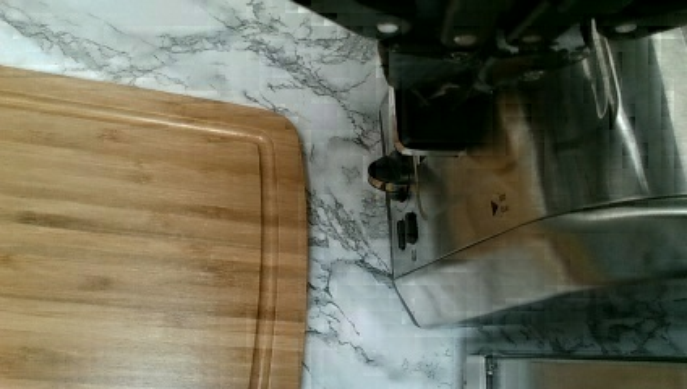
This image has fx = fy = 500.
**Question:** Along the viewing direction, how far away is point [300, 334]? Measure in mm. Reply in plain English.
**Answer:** The z-distance from the camera to point [300, 334] is 272 mm.

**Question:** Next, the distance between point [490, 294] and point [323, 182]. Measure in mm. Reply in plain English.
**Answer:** The Euclidean distance from point [490, 294] to point [323, 182] measures 149 mm.

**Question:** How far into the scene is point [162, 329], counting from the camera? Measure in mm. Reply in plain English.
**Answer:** From where the picture was taken, point [162, 329] is about 257 mm away.

